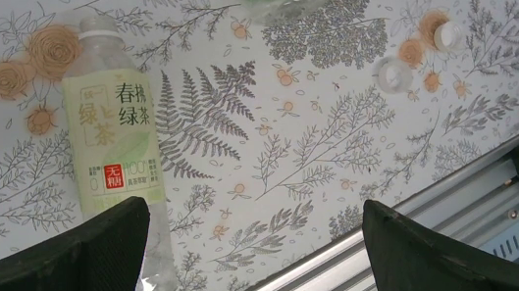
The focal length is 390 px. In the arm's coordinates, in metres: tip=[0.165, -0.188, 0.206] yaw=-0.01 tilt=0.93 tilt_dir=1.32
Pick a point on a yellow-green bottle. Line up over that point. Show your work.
Yellow-green bottle: pixel (118, 158)
Where the gripper would land: (189, 183)
Error right in the picture ≈ -0.057 m
Error up in the picture ≈ 0.021 m
Picture right, in the arm's axes = (cos(yaw), sin(yaw)) = (cos(-0.01), sin(-0.01)) = (1.000, -0.010)
Picture up, in the arm's axes = (-sin(yaw), cos(yaw)) = (0.010, 1.000)
Move = error right × picture right + error up × picture up = -0.057 × (1.000, -0.010) + 0.021 × (0.010, 1.000) = (-0.057, 0.022) m
Goal = tip + move = (0.165, -0.188) + (-0.057, 0.022) = (0.108, -0.166) m
Length of the move = √((-0.057)² + 0.022²) = 0.061 m
Already lined up (within 0.02 m)? 0.061 ≥ 0.02, so no
